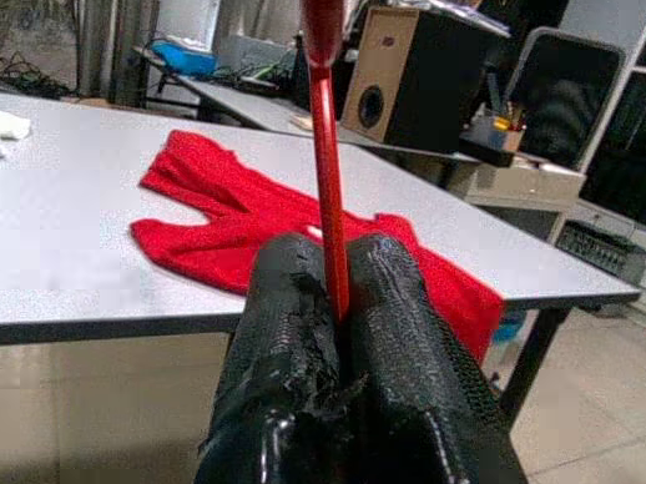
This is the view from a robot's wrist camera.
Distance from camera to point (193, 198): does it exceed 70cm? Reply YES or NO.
NO
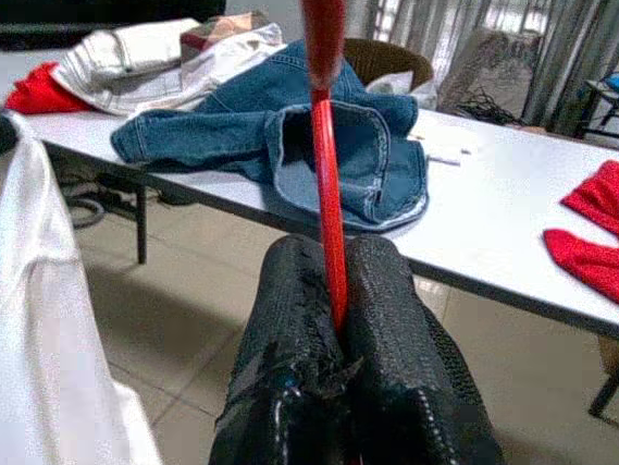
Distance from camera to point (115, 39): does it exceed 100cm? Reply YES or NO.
NO
